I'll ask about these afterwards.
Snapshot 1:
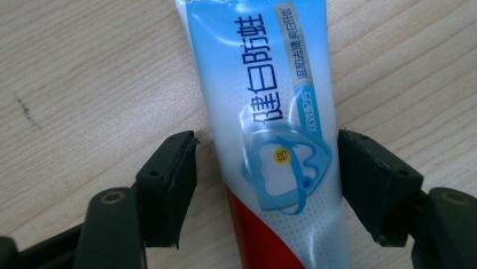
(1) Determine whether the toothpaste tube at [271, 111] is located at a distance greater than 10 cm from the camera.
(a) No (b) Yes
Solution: (a) No
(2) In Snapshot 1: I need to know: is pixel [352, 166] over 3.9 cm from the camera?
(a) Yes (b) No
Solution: (a) Yes
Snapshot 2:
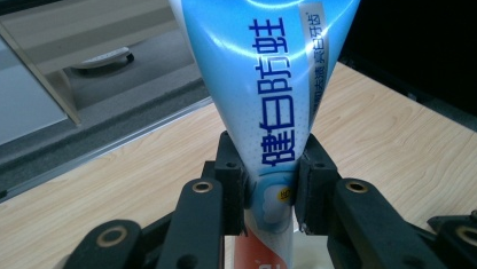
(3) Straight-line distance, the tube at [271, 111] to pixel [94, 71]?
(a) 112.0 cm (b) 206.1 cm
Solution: (b) 206.1 cm
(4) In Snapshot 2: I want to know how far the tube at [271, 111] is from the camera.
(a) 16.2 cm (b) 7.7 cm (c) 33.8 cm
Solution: (b) 7.7 cm
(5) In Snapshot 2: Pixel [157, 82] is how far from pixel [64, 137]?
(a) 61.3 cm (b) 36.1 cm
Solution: (a) 61.3 cm
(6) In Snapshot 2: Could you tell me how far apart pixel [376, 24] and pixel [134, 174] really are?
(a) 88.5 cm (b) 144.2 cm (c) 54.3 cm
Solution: (a) 88.5 cm
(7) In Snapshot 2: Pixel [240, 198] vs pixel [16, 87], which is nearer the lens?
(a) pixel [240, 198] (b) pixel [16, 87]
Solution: (a) pixel [240, 198]
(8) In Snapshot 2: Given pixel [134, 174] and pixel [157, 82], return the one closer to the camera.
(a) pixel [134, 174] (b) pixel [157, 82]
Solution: (a) pixel [134, 174]
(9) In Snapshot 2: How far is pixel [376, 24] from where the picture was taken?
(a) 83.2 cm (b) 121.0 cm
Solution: (a) 83.2 cm
